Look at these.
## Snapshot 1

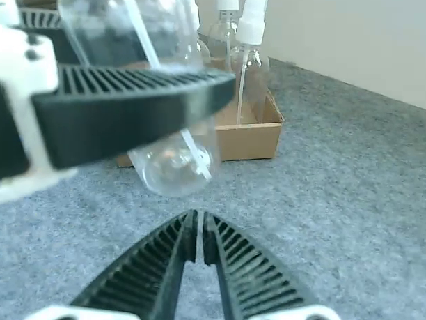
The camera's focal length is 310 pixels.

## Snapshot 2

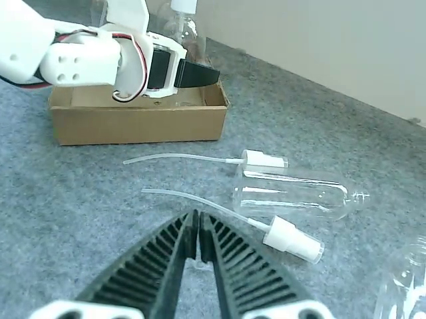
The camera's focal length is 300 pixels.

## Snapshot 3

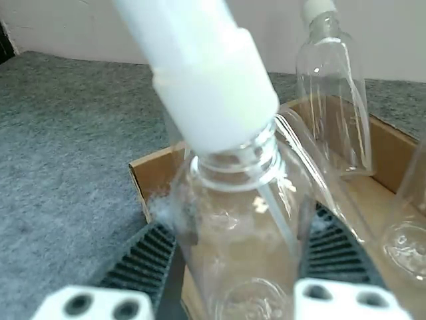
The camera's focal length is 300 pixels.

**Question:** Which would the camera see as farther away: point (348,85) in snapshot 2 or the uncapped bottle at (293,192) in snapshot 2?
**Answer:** point (348,85) in snapshot 2

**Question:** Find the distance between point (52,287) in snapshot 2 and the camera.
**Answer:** 18.4 cm

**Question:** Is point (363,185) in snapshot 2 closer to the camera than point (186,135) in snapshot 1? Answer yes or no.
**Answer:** no

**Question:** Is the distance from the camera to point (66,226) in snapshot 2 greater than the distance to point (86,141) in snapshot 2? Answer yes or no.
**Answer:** no

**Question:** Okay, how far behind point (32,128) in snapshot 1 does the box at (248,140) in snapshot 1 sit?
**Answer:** 20.7 cm

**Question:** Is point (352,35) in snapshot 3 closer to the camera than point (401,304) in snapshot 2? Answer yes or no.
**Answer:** no

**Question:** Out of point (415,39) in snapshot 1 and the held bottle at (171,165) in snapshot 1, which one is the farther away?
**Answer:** point (415,39) in snapshot 1

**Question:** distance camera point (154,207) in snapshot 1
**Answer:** 26.0 cm

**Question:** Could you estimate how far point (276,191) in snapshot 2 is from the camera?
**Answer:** 27.1 cm

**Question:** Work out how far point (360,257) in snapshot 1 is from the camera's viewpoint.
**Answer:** 23.1 cm

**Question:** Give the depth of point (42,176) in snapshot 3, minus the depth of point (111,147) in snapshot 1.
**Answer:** 15.4 cm

